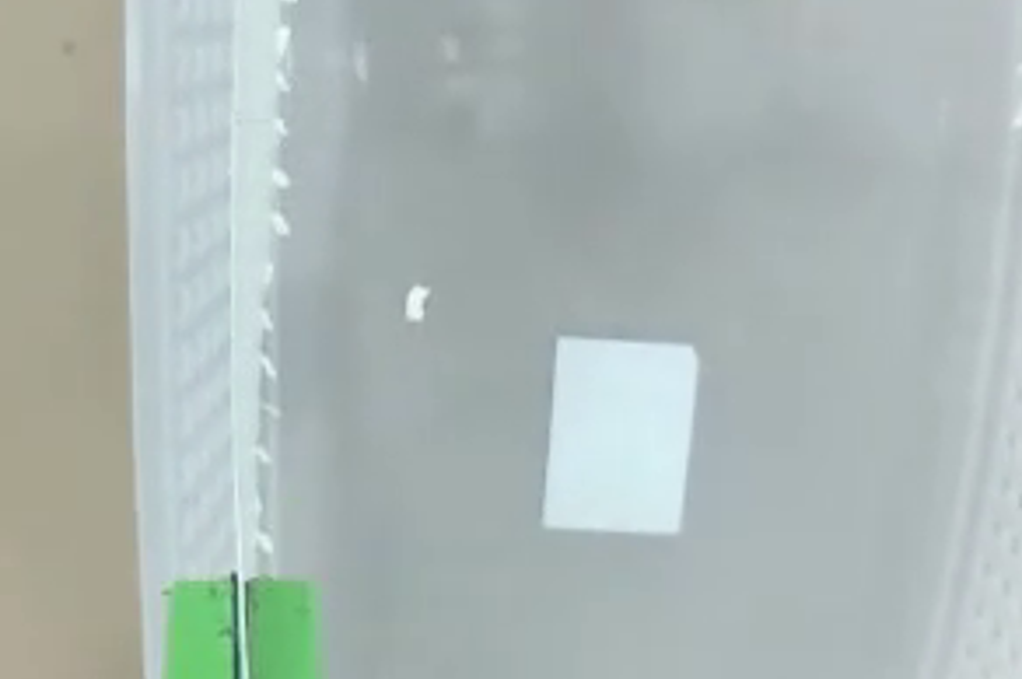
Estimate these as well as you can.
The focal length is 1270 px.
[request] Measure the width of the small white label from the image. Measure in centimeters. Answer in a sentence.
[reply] The span of the small white label from edge to edge is 3.5 cm.
